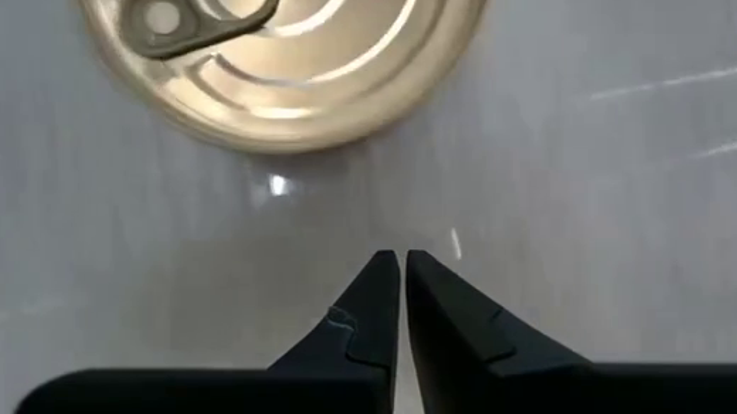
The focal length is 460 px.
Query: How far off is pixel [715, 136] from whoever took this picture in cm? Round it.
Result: 14
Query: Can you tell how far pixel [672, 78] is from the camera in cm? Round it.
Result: 14
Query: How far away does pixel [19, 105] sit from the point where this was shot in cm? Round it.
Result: 13
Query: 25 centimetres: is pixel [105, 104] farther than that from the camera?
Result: no
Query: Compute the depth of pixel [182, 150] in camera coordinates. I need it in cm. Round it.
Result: 13
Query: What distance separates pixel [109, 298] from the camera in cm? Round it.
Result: 13
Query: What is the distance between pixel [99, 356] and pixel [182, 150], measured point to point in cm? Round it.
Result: 6
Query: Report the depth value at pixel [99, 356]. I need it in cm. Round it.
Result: 13
